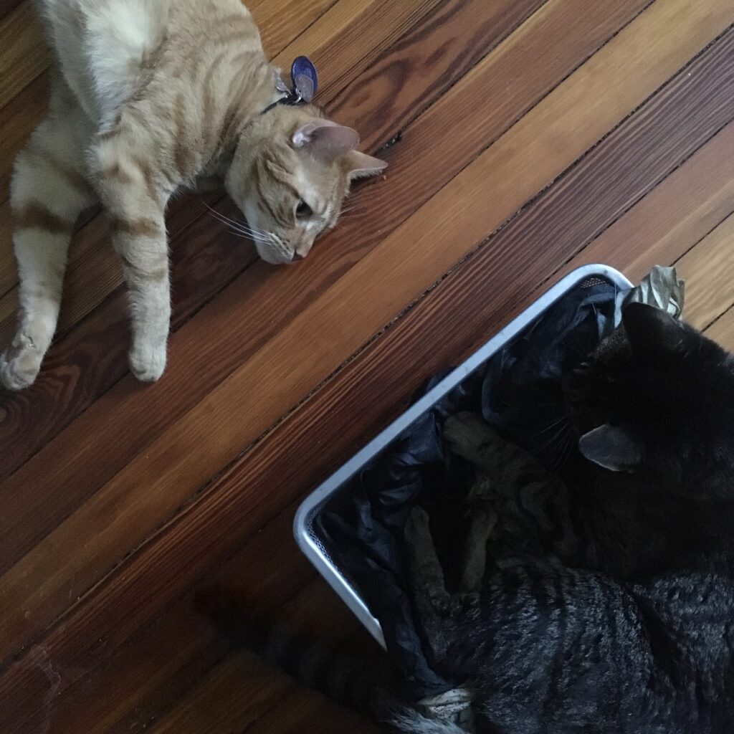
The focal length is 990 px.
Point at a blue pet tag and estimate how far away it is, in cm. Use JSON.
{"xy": [304, 78], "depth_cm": 62.3}
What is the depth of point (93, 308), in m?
0.656
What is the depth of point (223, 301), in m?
0.661
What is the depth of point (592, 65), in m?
0.672
